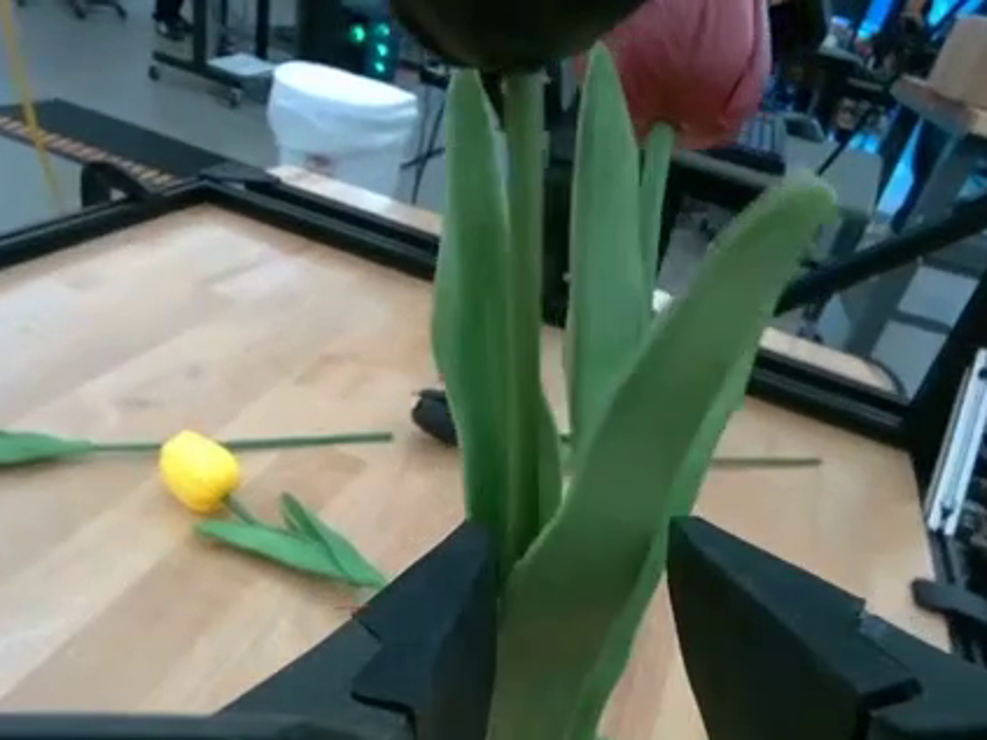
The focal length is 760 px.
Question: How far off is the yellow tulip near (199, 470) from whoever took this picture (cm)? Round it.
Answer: About 40 cm.

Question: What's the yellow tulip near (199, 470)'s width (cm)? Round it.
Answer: About 4 cm.

